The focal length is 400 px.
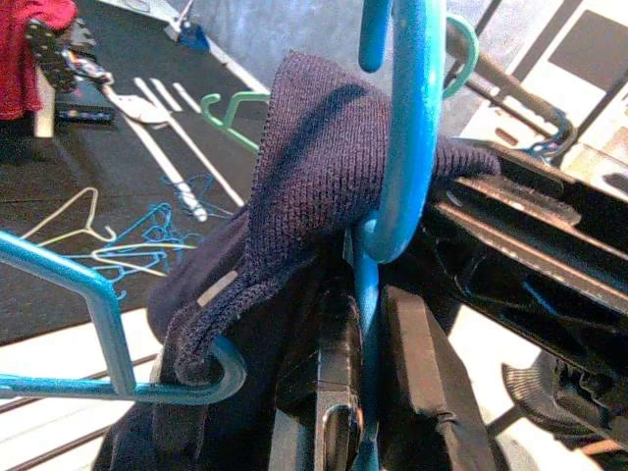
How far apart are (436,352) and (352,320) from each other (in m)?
0.016

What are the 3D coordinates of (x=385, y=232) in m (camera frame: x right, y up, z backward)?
(0.012, 0.001, -0.069)

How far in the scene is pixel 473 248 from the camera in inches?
3.18

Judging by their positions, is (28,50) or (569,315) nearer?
(569,315)

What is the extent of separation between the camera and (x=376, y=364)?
74mm

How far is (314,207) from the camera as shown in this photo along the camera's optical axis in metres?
0.080

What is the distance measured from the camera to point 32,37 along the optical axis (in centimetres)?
97.4

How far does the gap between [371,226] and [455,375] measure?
31mm

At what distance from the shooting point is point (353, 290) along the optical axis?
8.1cm

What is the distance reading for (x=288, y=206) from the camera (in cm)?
8.0

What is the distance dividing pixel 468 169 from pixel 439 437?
5.5 centimetres

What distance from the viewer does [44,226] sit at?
106.9 centimetres

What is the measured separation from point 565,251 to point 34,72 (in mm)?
1313

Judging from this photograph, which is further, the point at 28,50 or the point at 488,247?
the point at 28,50

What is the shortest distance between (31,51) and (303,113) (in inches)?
48.54

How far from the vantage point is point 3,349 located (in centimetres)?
81.9

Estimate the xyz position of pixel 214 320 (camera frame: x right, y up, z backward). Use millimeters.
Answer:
(-22, -18, -85)

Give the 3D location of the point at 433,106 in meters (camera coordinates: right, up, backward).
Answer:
(0.020, 0.022, -0.069)

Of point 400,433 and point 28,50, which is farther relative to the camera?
point 28,50

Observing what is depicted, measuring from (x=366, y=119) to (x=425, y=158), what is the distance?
29 mm

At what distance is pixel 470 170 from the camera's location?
0.287 feet
